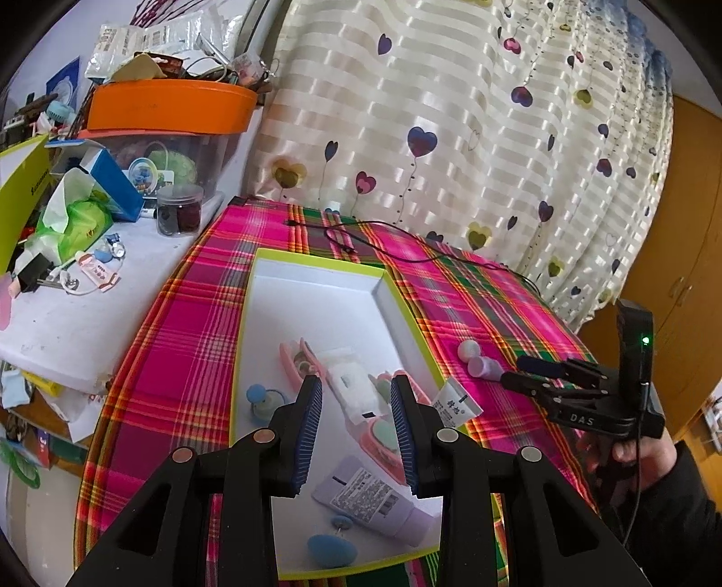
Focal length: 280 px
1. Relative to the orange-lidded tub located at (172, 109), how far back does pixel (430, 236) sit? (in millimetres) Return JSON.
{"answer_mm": 404}
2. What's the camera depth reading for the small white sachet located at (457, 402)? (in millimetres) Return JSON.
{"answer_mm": 150}
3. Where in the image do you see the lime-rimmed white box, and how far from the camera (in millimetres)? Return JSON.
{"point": [406, 312], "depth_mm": 274}
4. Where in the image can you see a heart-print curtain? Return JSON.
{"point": [451, 113]}
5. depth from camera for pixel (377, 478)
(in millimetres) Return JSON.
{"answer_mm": 148}
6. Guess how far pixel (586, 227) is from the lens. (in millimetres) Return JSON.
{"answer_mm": 699}
